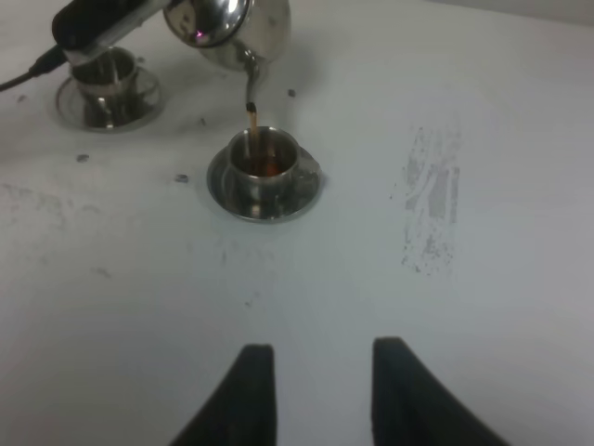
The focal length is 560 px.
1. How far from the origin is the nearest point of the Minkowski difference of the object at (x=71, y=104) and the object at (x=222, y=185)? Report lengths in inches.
3.3
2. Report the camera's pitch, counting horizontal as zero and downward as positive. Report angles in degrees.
51
